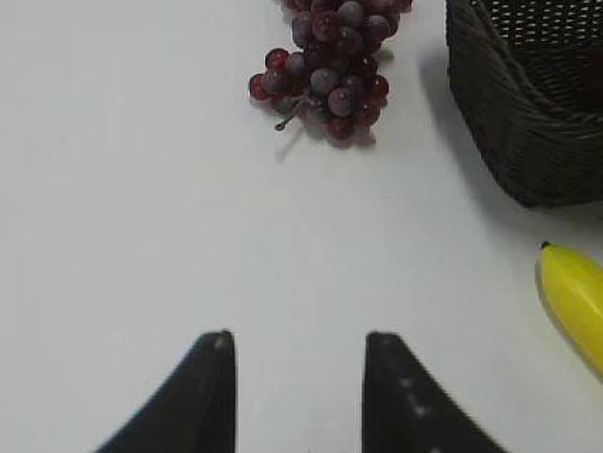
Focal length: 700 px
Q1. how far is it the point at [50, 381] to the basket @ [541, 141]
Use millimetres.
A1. About 265 millimetres.

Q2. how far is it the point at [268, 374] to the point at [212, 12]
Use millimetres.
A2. About 288 millimetres.

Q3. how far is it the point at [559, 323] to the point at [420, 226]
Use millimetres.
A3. About 89 millimetres.

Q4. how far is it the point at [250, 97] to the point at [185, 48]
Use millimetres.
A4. About 65 millimetres.

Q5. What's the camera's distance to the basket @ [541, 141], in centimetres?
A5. About 36.0 centimetres.

